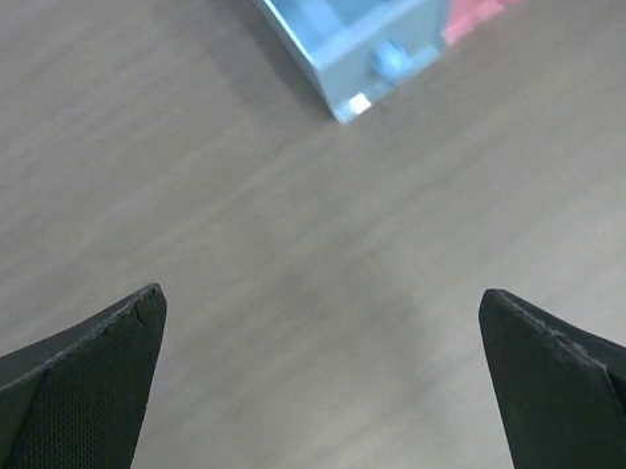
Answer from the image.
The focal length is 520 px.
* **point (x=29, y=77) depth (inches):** 12.9
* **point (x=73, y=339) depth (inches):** 4.2
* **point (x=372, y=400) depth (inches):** 10.8
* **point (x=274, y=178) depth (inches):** 11.8
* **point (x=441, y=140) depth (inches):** 11.4
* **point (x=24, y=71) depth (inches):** 12.9
